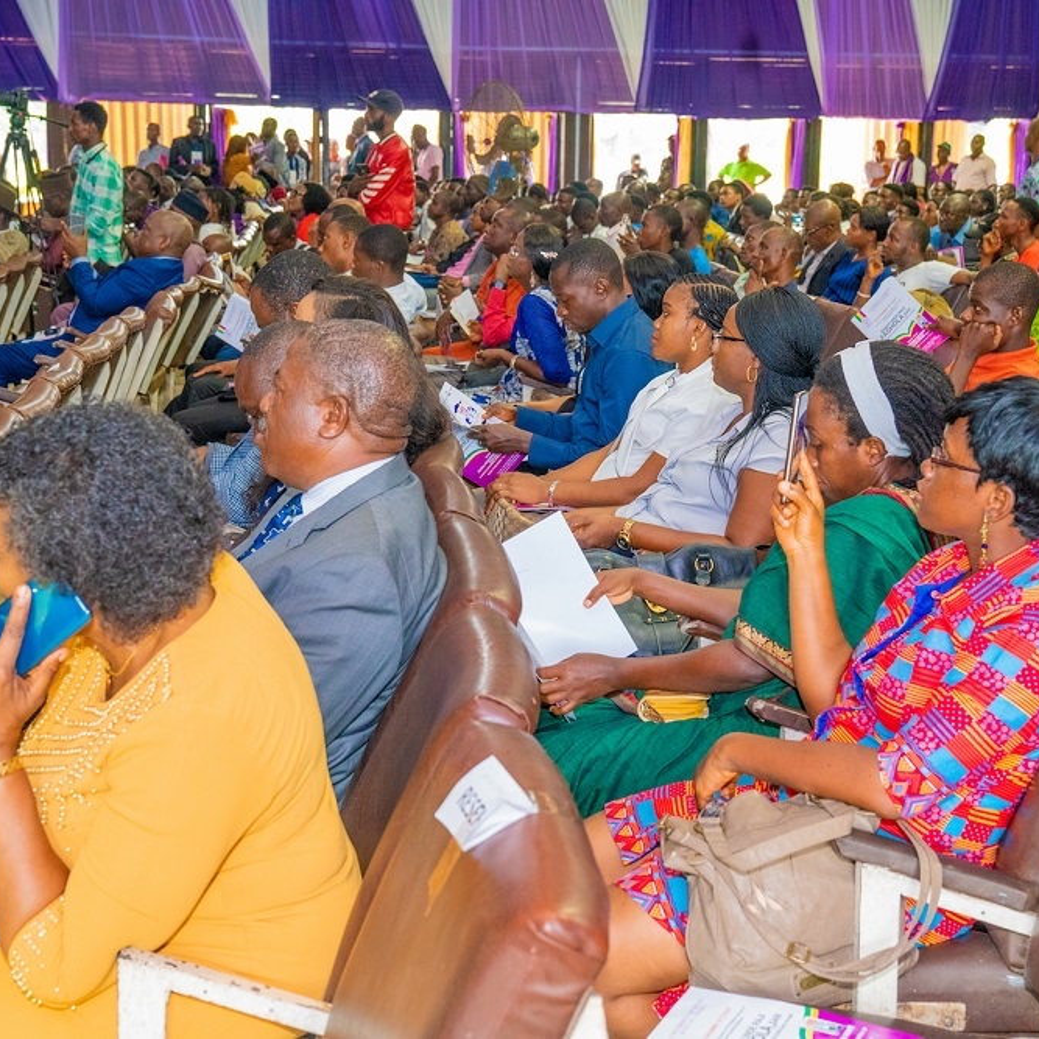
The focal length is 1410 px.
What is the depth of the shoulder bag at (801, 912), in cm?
175.8
